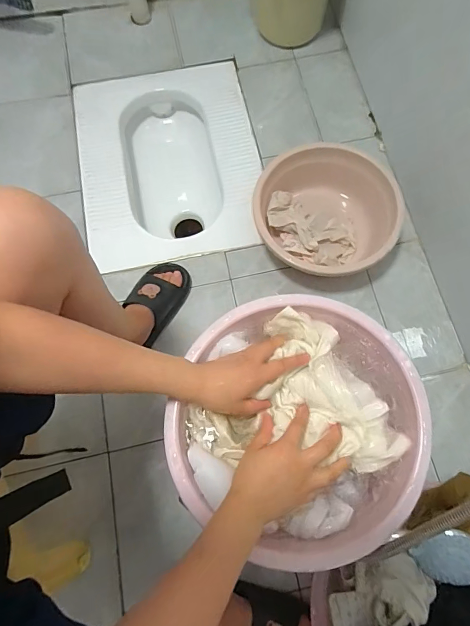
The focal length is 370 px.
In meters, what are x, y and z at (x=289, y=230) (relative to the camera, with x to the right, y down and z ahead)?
(0.126, -0.186, 0.824)

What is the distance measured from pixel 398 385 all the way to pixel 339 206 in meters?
0.526

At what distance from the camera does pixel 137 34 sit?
110.1cm

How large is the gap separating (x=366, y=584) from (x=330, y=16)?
1.337 metres

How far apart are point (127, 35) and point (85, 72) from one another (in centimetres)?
16.9

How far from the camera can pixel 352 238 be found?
2.701 feet

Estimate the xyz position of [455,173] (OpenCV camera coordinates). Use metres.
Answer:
(0.549, -0.347, 0.883)

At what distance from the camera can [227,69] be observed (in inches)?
41.84

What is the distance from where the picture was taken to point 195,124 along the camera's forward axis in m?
1.091

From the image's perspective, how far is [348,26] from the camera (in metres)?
0.990

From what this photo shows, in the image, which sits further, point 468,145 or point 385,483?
point 468,145

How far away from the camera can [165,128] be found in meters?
1.103

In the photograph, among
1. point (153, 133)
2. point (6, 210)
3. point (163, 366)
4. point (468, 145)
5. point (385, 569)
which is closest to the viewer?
point (6, 210)

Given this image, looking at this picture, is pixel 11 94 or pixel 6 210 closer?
pixel 6 210

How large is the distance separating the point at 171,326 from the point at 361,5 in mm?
941

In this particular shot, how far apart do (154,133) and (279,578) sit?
3.751 ft

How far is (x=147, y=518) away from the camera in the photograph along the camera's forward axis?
2.309 feet

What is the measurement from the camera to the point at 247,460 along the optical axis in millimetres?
425

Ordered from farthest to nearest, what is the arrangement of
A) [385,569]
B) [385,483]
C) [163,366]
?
[385,569]
[385,483]
[163,366]

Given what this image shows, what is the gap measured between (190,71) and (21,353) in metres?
1.031

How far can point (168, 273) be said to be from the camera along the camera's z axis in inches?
32.03

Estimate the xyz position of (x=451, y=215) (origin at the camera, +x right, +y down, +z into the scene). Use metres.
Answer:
(0.562, -0.253, 0.918)

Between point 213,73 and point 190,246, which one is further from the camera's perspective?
point 213,73
